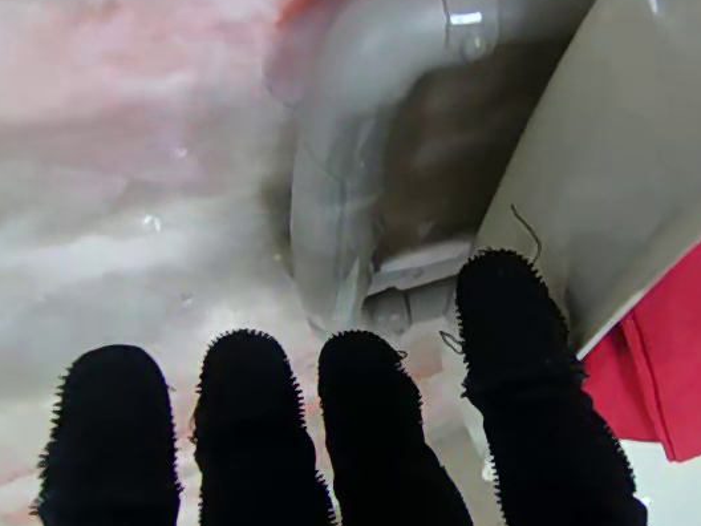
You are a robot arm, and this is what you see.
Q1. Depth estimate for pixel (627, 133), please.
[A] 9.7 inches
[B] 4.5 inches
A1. B

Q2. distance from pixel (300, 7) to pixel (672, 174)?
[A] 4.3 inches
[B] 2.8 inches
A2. B

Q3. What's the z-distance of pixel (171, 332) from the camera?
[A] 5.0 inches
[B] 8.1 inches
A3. B

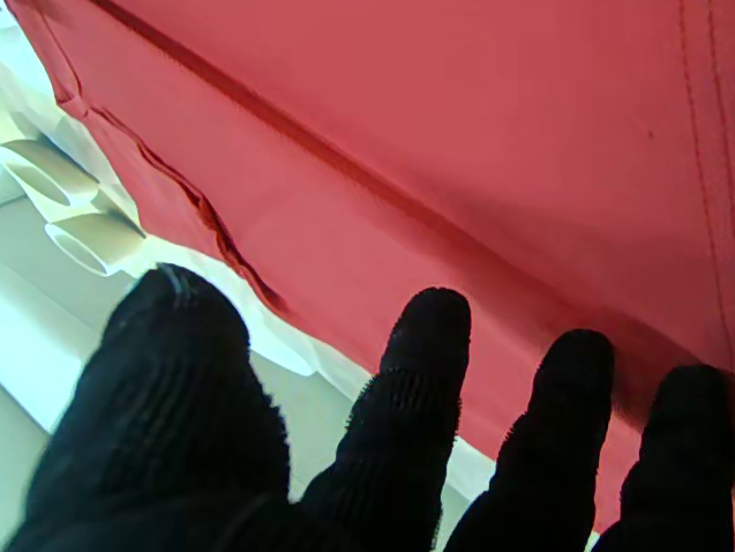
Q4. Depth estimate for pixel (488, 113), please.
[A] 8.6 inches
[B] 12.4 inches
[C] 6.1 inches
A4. C

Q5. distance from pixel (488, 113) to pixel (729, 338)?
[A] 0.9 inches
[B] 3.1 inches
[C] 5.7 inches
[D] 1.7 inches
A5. B

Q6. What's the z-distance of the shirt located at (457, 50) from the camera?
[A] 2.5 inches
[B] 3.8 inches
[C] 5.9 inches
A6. C

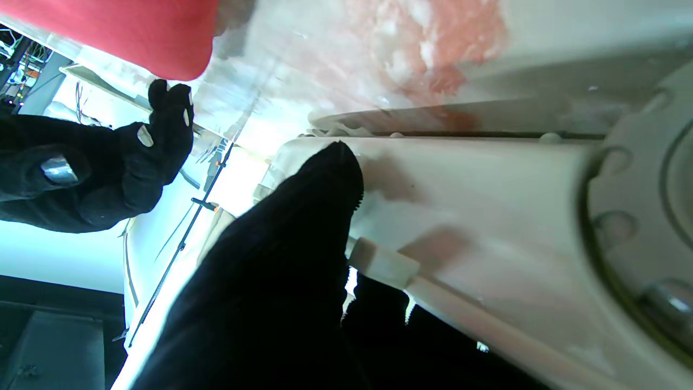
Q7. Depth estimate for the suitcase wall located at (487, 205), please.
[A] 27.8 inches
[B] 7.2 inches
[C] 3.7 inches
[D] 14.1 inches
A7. C

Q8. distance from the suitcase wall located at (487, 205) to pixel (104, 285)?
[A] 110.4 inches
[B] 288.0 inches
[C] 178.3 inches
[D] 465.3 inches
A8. C

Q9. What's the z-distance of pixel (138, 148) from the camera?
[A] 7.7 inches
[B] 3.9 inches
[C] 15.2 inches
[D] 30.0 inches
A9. A

